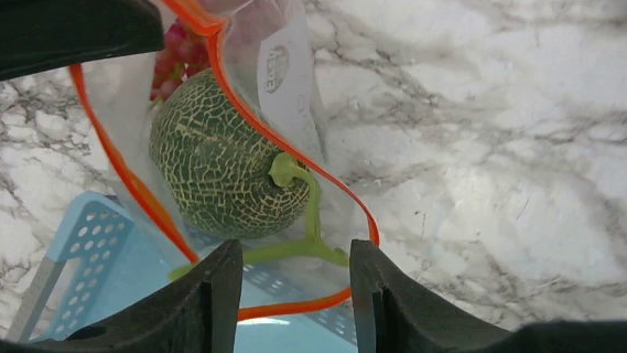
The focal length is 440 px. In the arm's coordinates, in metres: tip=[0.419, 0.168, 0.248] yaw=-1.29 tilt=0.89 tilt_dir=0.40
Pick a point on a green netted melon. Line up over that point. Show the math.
Green netted melon: pixel (212, 158)
Where the gripper would land: (345, 214)
Error right in the picture ≈ -0.049 m
Error up in the picture ≈ 0.035 m
Picture right, in the arm's axes = (cos(yaw), sin(yaw)) = (cos(-1.29), sin(-1.29)) = (0.277, -0.961)
Picture up, in the arm's axes = (-sin(yaw), cos(yaw)) = (0.961, 0.277)
Move = error right · picture right + error up · picture up = -0.049 · (0.277, -0.961) + 0.035 · (0.961, 0.277) = (0.020, 0.057) m
New position = tip + move = (0.419, 0.168) + (0.020, 0.057) = (0.439, 0.225) m
Length of the move = √(0.020² + 0.057²) = 0.060 m
Lined up before moving (within 0.02 m)? 0.060 ≥ 0.02, so no
